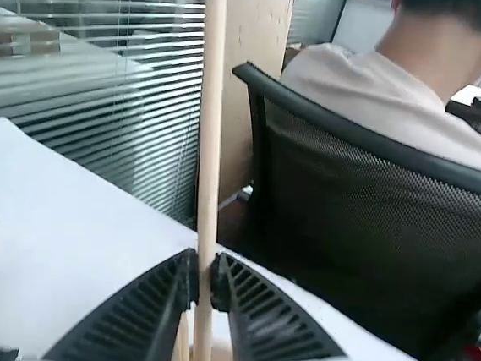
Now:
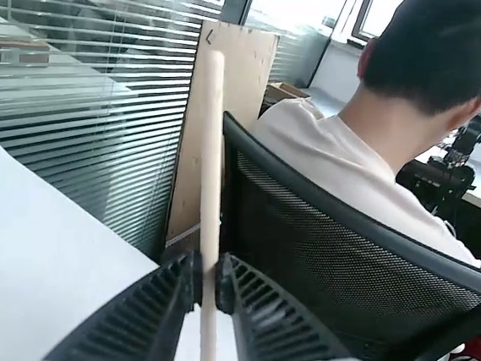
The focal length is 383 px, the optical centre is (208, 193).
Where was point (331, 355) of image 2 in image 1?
on the gripper
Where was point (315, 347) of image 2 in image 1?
on the gripper
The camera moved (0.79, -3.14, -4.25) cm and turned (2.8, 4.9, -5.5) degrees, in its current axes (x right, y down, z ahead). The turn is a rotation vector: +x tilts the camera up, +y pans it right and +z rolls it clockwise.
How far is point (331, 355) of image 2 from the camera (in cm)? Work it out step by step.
Match in image 1: it moves with the camera, so can't triangulate
Estimated depth: about 8.5 cm
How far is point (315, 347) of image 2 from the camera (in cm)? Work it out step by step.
Match in image 1: it moves with the camera, so can't triangulate
Estimated depth: about 8.8 cm
